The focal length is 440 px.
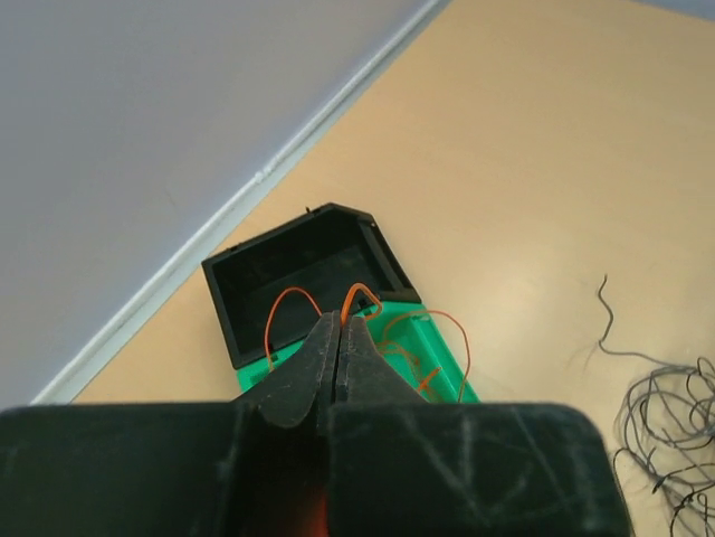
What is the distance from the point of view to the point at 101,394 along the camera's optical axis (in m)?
0.458

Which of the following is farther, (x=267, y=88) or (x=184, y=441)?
(x=267, y=88)

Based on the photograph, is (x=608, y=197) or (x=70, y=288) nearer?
(x=70, y=288)

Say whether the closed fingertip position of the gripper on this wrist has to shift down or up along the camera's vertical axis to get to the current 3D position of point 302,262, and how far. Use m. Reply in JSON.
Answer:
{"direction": "up", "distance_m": 0.030}

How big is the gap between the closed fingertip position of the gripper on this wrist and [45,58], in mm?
328

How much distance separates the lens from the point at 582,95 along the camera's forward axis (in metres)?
0.563

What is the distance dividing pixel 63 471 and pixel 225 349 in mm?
455

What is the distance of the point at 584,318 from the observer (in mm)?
433

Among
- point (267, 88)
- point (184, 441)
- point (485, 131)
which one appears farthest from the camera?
point (485, 131)

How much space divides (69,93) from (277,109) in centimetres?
24.7

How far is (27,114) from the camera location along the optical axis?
1.060 ft

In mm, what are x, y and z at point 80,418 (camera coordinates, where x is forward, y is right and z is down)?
(33, -21, 11)

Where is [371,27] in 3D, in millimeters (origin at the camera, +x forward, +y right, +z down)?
(611, 15, -348)

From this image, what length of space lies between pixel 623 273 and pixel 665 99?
0.264 metres

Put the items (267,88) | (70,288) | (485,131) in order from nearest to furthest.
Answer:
(70,288)
(267,88)
(485,131)

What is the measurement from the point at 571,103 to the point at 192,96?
0.460 meters

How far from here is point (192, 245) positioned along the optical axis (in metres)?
0.530

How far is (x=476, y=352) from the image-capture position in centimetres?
43.0

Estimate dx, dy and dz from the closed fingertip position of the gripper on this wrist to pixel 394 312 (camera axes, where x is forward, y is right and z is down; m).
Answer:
(0.237, 0.036, 0.017)

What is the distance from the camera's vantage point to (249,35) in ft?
1.484

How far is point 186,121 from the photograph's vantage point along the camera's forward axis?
0.442 metres

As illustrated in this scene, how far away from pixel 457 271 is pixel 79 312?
401mm

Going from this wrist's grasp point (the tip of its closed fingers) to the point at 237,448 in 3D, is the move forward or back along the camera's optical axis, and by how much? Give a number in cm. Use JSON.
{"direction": "back", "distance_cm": 11.3}

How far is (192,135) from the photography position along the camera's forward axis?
45.9 cm

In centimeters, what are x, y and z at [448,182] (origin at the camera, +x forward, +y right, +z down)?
(52.7, 10.6, -11.1)

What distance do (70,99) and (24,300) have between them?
18.7 cm

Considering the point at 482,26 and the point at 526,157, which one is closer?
the point at 526,157
